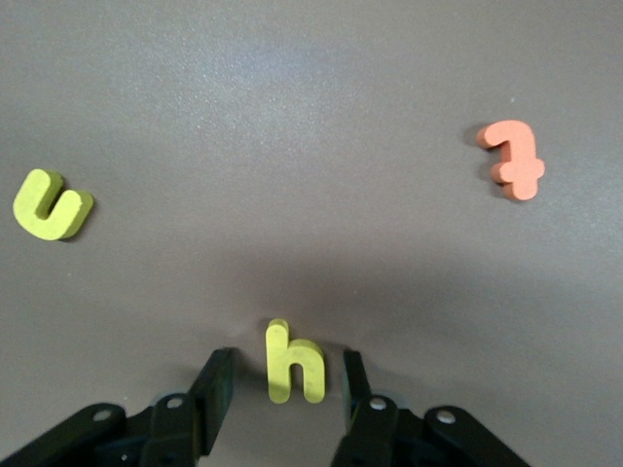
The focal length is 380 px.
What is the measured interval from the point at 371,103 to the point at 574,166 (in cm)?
8.4

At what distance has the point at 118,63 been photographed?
14.7 cm

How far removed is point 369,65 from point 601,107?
3.60 inches

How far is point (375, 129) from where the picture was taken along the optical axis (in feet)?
0.484

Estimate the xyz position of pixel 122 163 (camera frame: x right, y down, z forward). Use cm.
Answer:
(-7.7, -2.9, 15.1)

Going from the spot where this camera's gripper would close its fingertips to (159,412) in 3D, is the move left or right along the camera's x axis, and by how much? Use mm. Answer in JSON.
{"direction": "left", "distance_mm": 35}

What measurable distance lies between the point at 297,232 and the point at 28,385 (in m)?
0.136

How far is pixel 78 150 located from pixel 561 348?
0.706 feet

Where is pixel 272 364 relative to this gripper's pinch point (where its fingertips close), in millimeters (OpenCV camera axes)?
(-6, -7, -12)

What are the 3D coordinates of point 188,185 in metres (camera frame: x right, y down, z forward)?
(-0.051, -0.020, 0.152)

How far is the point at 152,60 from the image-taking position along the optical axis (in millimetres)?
146

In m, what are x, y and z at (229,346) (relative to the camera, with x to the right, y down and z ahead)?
(-0.036, 0.047, 0.159)

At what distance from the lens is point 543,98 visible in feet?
0.475

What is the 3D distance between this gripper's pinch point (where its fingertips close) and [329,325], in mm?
29

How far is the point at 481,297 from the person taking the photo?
154 millimetres

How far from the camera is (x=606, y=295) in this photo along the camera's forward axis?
0.153m

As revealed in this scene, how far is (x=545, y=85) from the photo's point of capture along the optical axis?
0.144 meters

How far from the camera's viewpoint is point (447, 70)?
5.68 inches

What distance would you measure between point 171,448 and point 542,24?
0.186m

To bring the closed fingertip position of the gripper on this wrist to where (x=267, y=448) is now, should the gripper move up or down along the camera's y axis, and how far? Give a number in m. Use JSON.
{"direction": "down", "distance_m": 0.034}

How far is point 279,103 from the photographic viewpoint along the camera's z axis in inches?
5.80

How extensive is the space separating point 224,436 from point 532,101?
188 mm
